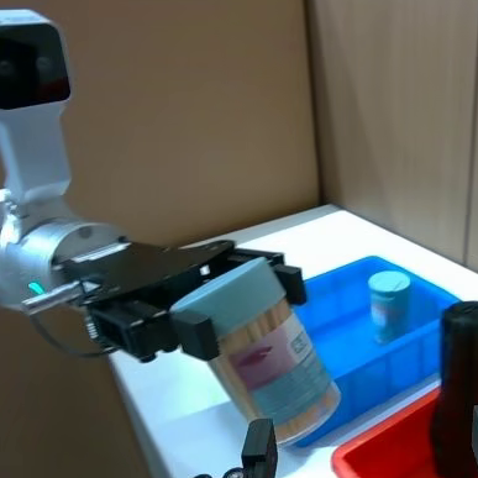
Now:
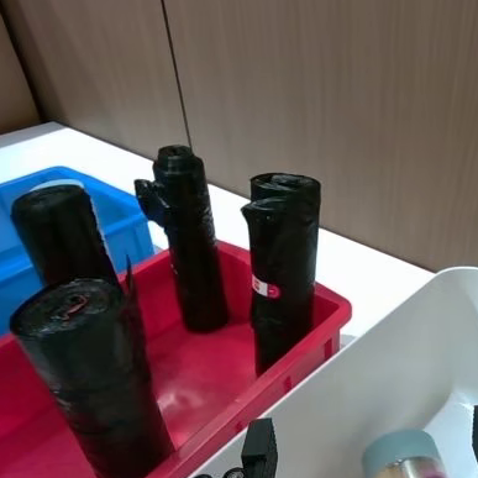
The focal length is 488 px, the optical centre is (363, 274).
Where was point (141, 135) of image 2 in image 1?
[416, 225]
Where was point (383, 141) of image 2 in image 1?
out of view
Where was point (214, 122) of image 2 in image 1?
out of view
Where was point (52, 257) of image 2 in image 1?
[463, 360]
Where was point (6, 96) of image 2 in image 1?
[302, 184]
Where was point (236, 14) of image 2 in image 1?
out of view
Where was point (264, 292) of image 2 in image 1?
out of view
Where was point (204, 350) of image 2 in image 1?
out of view
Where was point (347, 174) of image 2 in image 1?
out of view
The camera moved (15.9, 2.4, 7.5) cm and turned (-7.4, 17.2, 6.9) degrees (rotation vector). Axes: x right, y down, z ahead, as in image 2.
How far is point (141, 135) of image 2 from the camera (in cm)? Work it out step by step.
Match in image 1: (416, 225)
Lens distortion: small
Corrected for the turn = (416, 225) rotated by (7.4, -17.2, -6.9) degrees = (257, 161)
Parallax in x = 257 - 141 = 116 px
Pixels from centre = 257 - 363 = -106 px
Depth = (focal length * move right - pixels from centre * move ahead) / parallax = (488 * 15.9 - (-106) * 7.5) / 116 = (7759.2 - (-795)) / 116 = 8554.2 / 116 = 73.7 cm
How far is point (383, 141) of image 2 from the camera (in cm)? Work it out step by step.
Match in image 1: out of view, so can't triangulate
Depth ≈ 48.4 cm
